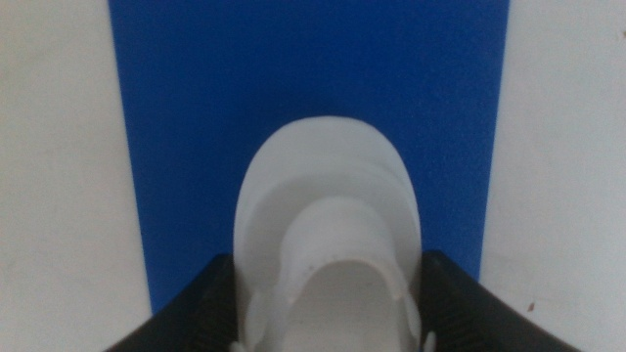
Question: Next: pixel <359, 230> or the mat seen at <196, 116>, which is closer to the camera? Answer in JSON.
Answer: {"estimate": "pixel <359, 230>"}

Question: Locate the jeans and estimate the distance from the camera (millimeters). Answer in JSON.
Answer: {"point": null, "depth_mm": null}

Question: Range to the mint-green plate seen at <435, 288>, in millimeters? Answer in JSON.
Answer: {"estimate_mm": null}

